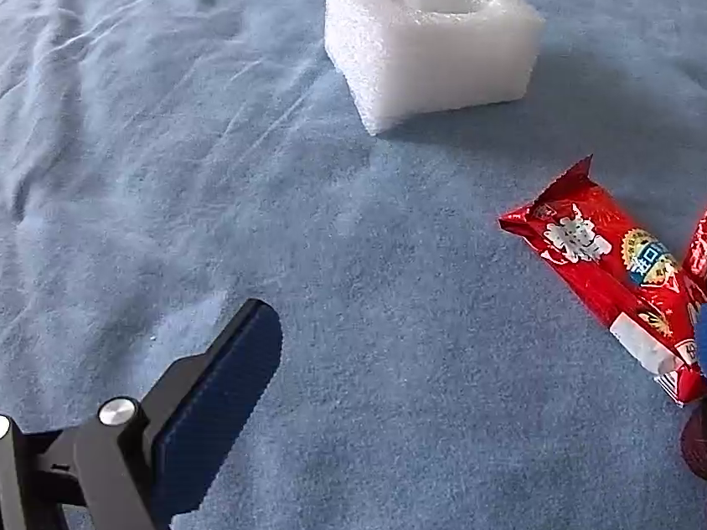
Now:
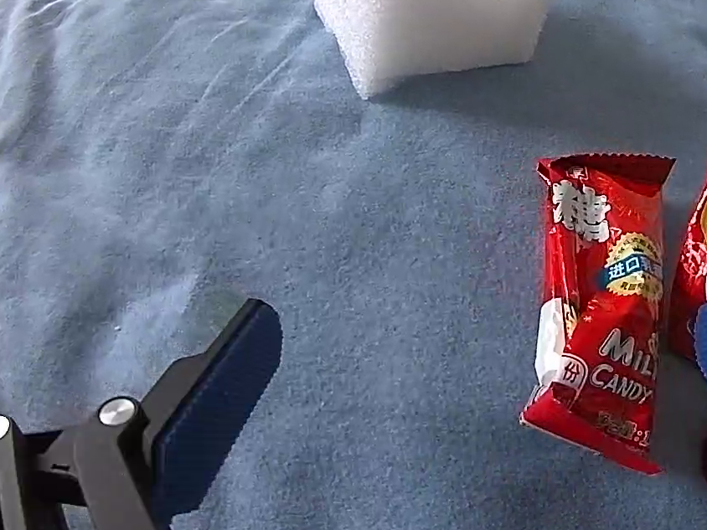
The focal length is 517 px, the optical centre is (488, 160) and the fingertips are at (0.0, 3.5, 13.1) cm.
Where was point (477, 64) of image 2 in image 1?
[474, 102]
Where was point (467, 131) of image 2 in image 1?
[465, 164]
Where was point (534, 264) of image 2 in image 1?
[525, 281]
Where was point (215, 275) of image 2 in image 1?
[242, 292]
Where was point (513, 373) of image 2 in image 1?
[505, 375]
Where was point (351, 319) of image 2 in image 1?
[363, 329]
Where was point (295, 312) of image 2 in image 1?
[313, 324]
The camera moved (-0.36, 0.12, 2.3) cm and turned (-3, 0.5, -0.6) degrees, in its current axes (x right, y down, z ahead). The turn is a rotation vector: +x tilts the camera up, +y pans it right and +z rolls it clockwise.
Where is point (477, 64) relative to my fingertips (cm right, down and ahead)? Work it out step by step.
Same point in image 1: (474, 102)
Lens distortion: too large to triangulate
Depth by eye ≈ 22.0 cm
Right of the camera = (x − centre x) × depth ÷ focal length = (477 − 488) × 22.0 ÷ 517 = -0.5 cm
Down from the camera = (y − centre y) × depth ÷ focal length = (64 − 160) × 22.0 ÷ 517 = -4.1 cm
From the fingertips = (right, down, depth) − fingertips = (-0.5, -4.1, 22.0) − (0.0, 3.5, 13.1) = (-0.5, -7.6, 8.9) cm
Between the fingers? no
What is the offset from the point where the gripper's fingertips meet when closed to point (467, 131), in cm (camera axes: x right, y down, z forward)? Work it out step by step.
Same point in image 1: (465, 164)
Lens distortion: small
Without the rotation = (465, 164) rotated by (3, -0.5, 0.6) degrees = (461, 137)
Shift in x = 461 − 467 = -6 px, too small to triangulate
Depth by eye ≈ 20.1 cm
Right of the camera = (x − centre x) × depth ÷ focal length = (467 − 488) × 20.1 ÷ 517 = -0.8 cm
Down from the camera = (y − centre y) × depth ÷ focal length = (131 − 160) × 20.1 ÷ 517 = -1.1 cm
From the fingertips = (right, down, depth) − fingertips = (-0.8, -1.1, 20.1) − (0.0, 3.5, 13.1) = (-0.8, -4.6, 7.0) cm
Between the fingers? no
